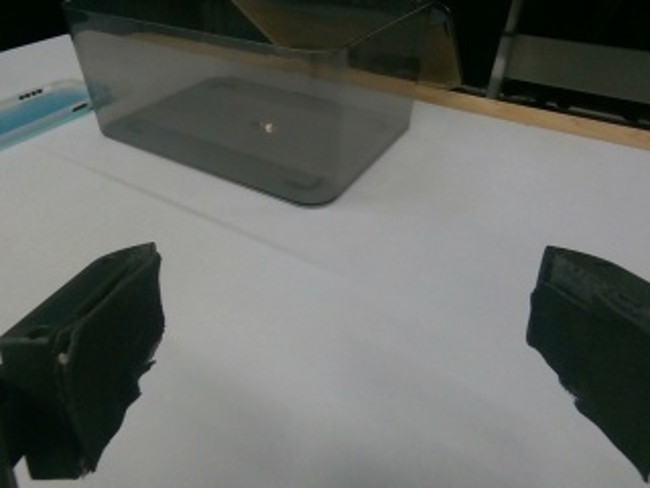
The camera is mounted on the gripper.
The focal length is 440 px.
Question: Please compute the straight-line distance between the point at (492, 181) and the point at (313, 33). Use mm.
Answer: 211 mm

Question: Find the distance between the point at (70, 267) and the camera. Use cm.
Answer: 23.6 cm

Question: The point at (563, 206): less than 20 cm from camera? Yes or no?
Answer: No

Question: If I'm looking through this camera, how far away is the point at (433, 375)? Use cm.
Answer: 19.5 cm

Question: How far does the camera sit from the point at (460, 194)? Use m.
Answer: 0.306 m

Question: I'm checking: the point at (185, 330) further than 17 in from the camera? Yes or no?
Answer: No

